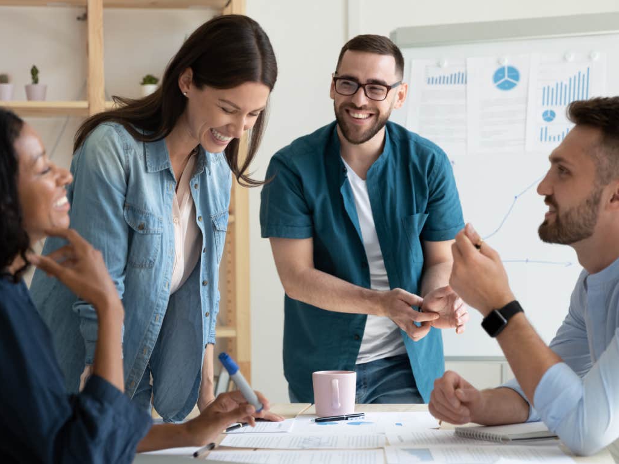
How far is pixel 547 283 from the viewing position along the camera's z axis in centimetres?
320

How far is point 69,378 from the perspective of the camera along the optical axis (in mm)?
1754

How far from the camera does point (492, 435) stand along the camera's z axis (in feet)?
4.86

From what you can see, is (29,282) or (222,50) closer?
(222,50)

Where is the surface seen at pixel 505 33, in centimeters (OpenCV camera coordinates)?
(78, -80, 322)

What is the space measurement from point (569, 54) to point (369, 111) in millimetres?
1297

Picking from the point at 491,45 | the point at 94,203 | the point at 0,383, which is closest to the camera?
the point at 0,383

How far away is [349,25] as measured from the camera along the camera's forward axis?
371 cm

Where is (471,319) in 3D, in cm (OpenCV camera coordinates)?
(66, 36, 326)

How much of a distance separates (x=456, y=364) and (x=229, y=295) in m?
1.09

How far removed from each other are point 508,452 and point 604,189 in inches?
21.6

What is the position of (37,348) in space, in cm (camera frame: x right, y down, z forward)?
(-34, 14, 99)

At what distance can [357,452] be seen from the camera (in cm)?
137

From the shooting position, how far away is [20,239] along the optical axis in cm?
105

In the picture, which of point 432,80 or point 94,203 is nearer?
point 94,203

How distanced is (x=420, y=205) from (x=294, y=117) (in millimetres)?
1533

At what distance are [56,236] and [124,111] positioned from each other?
0.74 metres

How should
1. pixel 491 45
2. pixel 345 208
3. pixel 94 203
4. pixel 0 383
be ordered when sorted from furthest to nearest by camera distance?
1. pixel 491 45
2. pixel 345 208
3. pixel 94 203
4. pixel 0 383

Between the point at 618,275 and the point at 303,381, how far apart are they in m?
1.06

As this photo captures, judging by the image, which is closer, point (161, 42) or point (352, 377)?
point (352, 377)

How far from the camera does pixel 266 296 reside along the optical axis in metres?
3.79

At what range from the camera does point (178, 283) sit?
1.88 metres

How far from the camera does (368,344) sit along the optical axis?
226 centimetres
